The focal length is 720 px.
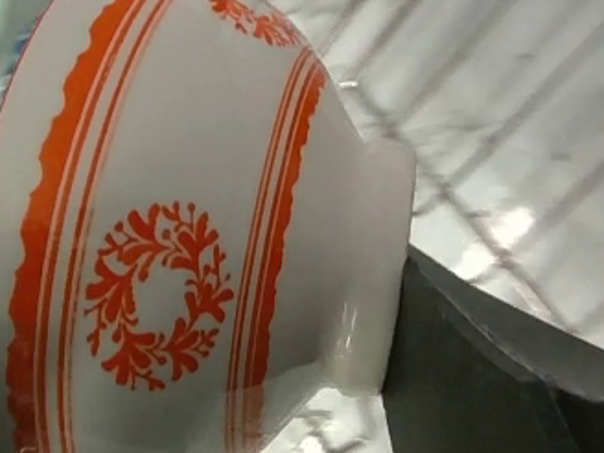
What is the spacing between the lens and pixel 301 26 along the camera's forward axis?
1.063 ft

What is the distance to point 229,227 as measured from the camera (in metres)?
0.100

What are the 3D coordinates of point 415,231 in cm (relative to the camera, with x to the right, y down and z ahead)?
(4.4, 0.1, 29.4)

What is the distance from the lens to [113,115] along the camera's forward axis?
9.3 cm

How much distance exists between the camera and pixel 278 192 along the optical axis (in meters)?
0.105

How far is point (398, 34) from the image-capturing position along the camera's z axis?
0.292 meters

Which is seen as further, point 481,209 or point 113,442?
point 481,209

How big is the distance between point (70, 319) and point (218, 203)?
0.025 metres

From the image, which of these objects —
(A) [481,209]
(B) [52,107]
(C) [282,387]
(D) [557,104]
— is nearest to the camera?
(B) [52,107]

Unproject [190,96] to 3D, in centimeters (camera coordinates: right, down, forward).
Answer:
(-1.6, -1.8, 9.9)

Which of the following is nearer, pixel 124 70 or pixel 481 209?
pixel 124 70

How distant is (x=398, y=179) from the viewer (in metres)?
0.124

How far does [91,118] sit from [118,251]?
0.70 inches

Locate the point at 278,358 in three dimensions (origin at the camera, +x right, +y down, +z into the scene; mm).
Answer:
(-4, 19, 110)

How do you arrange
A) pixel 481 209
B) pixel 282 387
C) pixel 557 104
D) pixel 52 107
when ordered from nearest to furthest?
pixel 52 107 → pixel 282 387 → pixel 557 104 → pixel 481 209

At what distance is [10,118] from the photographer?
3.60 inches

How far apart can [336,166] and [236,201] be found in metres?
0.022

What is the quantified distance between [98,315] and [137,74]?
0.108 feet

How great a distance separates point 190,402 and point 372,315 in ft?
0.110

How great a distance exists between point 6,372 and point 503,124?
0.697ft

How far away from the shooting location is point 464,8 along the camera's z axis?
272mm

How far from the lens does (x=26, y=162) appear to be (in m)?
0.091
